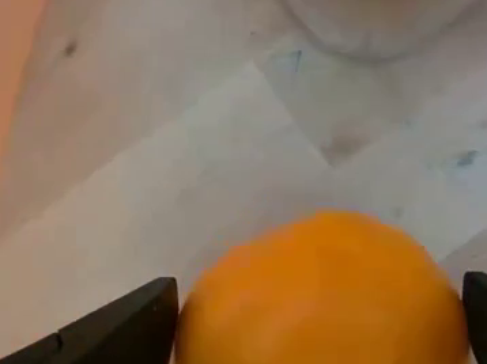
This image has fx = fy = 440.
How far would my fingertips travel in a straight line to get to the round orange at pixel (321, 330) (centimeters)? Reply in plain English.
Straight-line range from the fingertips to the round orange at pixel (321, 330): 2.3 cm.
